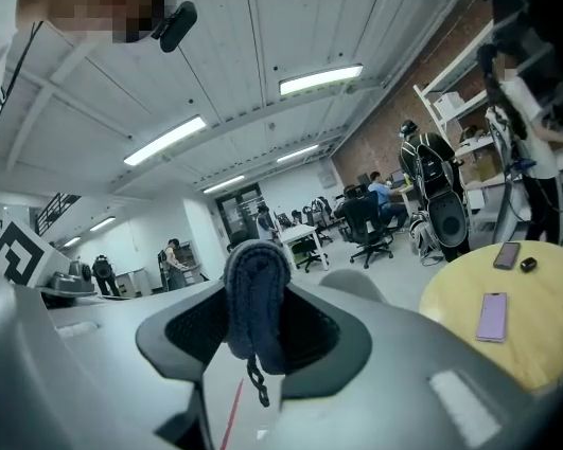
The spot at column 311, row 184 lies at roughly 469 cm from the camera.
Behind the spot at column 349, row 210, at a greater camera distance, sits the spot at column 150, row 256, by 118 cm.
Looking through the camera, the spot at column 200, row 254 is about 342 cm away.
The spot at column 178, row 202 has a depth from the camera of 329 cm.
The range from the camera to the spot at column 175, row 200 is 329 cm.
